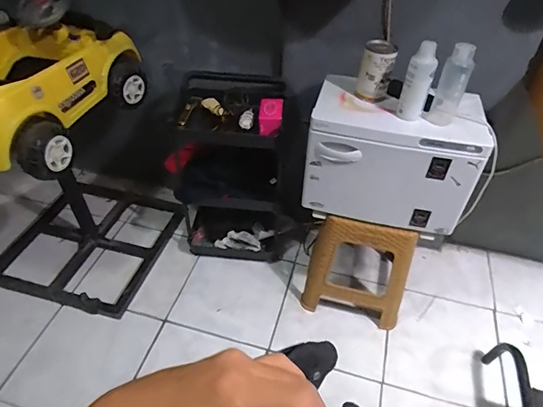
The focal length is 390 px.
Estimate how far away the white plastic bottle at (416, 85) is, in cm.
99.1
